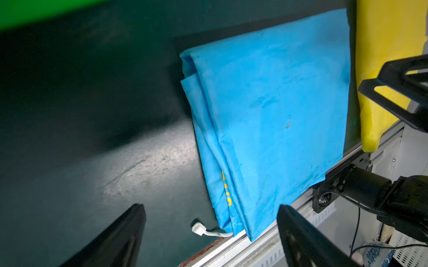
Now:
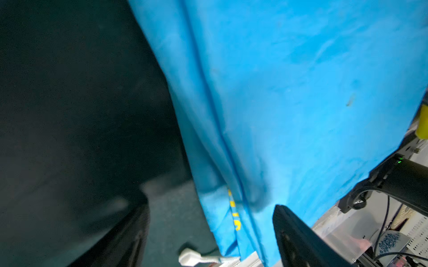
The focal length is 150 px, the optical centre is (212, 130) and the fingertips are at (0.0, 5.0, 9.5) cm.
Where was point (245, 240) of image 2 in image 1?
[235, 215]
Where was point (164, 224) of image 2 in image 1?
[184, 201]
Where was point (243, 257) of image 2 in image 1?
[235, 232]
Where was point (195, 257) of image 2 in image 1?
[202, 228]
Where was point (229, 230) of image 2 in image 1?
[224, 207]
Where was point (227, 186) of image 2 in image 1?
[222, 174]
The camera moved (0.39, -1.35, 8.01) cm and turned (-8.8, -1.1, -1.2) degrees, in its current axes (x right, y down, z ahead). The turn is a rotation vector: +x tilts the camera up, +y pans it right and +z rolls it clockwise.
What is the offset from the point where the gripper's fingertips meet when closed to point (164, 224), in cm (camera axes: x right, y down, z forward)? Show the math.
Match in image 1: (184, 201)
Lens distortion: small
With the camera's turn undone = (184, 201) rotated by (8.8, 1.1, 1.2) degrees = (187, 174)
Shift in y = 174 - 224 = -50 px
Pixels from centre = 174 - 130 = 44 px
Depth = (focal length * move down - pixels from centre * move ahead) / shift = (150 * (-1.35) - 44 * 8.01) / (-50) = (-202.5 - 352.44) / (-50) = -554.94 / (-50) = 11.1 cm
Right of the camera: about -3.5 cm
Down from the camera: about 6.6 cm
Offset = (right, down, depth) - fingertips = (-3.5, 6.6, 11.1) - (0.0, 5.0, 9.5) = (-3.5, 1.6, 1.6) cm
Between the fingers? no
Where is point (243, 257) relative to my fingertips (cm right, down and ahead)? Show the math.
Match in image 1: (235, 232)
Lens distortion: small
With the camera's turn undone = (235, 232) rotated by (8.8, 1.1, 1.2) degrees = (234, 202)
Shift in y = 202 - 257 = -55 px
Pixels from centre = 202 - 130 = 72 px
Depth = (focal length * move down - pixels from centre * move ahead) / shift = (150 * (-1.35) - 72 * 8.01) / (-55) = (-202.5 - 576.72) / (-55) = -779.22 / (-55) = 14.2 cm
Right of the camera: about 2.9 cm
Down from the camera: about 11.3 cm
Offset = (right, down, depth) - fingertips = (2.9, 11.3, 14.2) - (0.0, 5.0, 9.5) = (2.9, 6.3, 4.7) cm
Between the fingers? no
